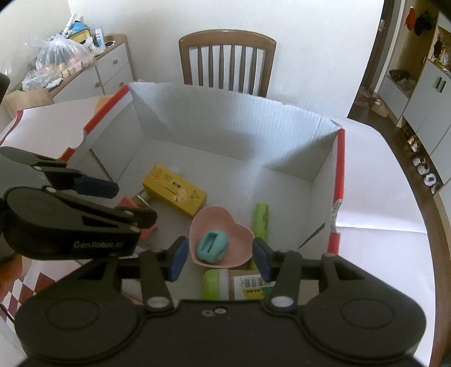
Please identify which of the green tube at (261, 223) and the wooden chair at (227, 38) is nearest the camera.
the green tube

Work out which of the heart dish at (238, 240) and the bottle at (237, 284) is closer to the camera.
the bottle

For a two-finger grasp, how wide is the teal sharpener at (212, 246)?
2.8 cm

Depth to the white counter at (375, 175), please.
30.3 cm

